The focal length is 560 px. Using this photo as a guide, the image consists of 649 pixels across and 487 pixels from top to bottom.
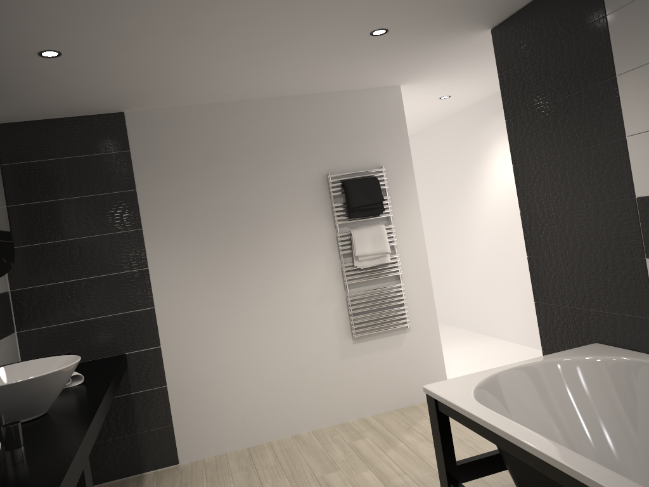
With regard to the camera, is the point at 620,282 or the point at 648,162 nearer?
the point at 648,162

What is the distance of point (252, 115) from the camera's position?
421cm

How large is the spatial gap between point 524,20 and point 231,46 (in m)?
1.62

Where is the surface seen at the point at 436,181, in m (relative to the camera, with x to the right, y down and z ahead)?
(1.40, -0.54, 6.99)

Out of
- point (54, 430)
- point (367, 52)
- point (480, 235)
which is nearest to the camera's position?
point (54, 430)

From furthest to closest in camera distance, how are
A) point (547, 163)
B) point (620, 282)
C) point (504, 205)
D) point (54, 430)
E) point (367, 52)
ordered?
point (504, 205) > point (367, 52) > point (547, 163) > point (620, 282) > point (54, 430)

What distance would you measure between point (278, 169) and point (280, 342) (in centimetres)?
129

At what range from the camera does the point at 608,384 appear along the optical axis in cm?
264

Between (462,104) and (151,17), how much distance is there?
13.1ft

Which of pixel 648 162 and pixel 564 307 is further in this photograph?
pixel 564 307

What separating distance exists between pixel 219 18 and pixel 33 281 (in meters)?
2.30

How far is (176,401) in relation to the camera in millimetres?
3977

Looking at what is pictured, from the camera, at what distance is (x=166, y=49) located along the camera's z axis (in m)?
2.90

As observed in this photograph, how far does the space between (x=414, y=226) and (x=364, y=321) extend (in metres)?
0.86

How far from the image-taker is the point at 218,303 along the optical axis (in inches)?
161

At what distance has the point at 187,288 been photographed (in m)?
4.03

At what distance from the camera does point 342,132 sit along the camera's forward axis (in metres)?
4.38

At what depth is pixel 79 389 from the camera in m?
3.00

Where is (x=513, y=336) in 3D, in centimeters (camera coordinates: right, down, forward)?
(197, 116, 585)

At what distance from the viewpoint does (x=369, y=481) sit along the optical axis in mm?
3255

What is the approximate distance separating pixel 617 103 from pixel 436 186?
443cm

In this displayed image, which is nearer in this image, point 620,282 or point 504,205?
point 620,282

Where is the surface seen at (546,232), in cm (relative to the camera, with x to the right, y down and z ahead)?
(127, 4, 320)
